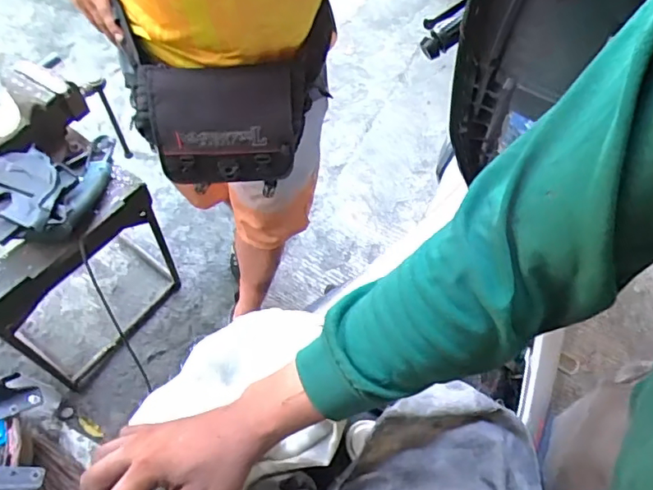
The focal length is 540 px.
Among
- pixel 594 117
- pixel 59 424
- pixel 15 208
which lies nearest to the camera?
pixel 594 117

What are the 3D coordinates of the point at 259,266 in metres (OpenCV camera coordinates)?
(-0.158, 0.051, 1.267)

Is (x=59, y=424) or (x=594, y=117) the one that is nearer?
(x=594, y=117)

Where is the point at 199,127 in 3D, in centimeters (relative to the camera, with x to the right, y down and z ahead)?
(-18.9, -17.5, 80.6)

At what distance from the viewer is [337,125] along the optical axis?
179.6 centimetres

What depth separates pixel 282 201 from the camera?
3.634 feet

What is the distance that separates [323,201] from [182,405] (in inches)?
46.52

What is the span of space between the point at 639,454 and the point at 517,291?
135 millimetres

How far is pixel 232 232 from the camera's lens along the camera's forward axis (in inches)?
62.59

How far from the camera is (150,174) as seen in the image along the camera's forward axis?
5.500ft

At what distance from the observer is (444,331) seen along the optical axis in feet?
1.282

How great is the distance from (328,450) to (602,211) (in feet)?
1.143

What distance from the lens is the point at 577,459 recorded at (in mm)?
533

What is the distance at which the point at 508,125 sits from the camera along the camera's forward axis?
0.647 meters

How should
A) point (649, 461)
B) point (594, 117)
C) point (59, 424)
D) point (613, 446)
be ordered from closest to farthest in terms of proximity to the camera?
1. point (594, 117)
2. point (649, 461)
3. point (613, 446)
4. point (59, 424)

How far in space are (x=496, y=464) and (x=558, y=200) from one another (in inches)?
13.83

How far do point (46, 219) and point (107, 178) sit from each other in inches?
6.88

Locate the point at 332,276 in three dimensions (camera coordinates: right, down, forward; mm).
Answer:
(16, 90, 1547)

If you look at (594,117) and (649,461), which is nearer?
(594,117)

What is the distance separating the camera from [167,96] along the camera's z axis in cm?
78.8

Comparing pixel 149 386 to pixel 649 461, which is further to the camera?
pixel 149 386

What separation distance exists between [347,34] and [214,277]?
1.059m

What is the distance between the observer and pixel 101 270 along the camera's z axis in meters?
1.517
